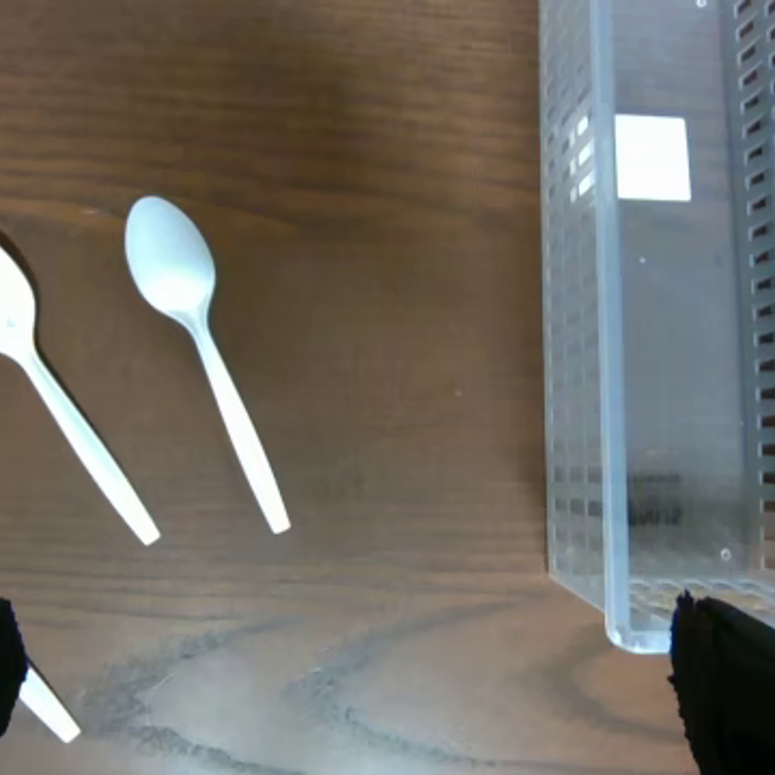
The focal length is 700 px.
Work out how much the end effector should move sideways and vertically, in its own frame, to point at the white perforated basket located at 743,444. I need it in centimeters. Move 20.1cm right and 10.5cm down.
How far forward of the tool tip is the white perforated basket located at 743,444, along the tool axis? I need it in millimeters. Estimated 227mm.
